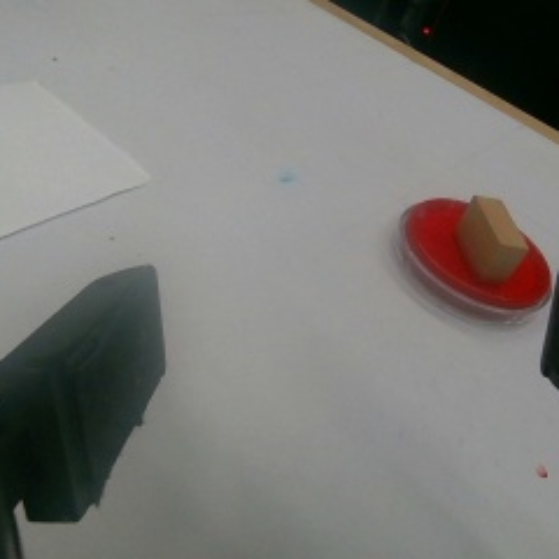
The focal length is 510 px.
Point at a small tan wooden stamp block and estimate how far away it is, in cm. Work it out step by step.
Position in the image: (494, 238)
Endpoints: (468, 205), (512, 274)
Span in pixels = sqrt((512 - 468)**2 + (274 - 205)**2) = 82 px
Actual span ~ 3.8 cm
Depth = focal length * actual span / span in pixels = 510 * 3.8 / 82 = 23.6 cm
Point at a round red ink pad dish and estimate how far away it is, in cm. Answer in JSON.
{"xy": [432, 264], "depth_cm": 22.8}
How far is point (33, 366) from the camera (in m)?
0.063
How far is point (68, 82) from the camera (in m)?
0.277
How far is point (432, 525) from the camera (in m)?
0.155
